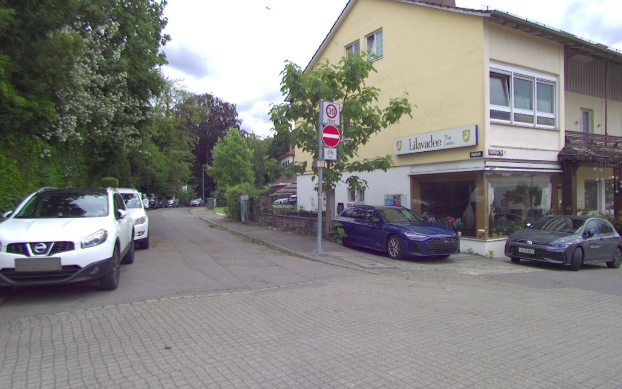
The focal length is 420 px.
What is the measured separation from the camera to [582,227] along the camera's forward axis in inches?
523

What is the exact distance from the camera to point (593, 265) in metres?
12.7

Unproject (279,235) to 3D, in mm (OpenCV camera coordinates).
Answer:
(-1112, 1378, 14665)

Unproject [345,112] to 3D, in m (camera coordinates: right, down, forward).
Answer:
(1.11, -2.58, 13.91)

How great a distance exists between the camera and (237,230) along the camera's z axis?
56.1 ft

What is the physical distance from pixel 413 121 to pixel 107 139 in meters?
10.6

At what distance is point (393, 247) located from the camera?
38.9 ft

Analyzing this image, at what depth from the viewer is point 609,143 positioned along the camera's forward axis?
1981 cm

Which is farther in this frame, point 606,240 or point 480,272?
point 606,240

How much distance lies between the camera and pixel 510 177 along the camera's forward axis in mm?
14194

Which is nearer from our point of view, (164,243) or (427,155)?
(164,243)

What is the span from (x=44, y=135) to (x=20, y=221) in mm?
4741

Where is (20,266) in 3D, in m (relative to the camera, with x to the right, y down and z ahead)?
(-3.90, 0.93, 5.49)

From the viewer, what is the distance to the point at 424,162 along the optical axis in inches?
600

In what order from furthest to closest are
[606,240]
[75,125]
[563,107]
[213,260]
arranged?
[563,107] > [606,240] > [75,125] > [213,260]

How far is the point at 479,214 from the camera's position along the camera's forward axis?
44.9 ft

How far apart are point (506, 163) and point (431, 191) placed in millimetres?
5298

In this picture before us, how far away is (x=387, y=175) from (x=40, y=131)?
1178 cm

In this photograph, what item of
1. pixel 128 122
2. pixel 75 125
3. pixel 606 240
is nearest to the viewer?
pixel 75 125

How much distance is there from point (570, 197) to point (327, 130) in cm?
969

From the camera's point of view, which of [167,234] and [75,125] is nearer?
[75,125]

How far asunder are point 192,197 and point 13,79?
64.1 m

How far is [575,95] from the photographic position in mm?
18668
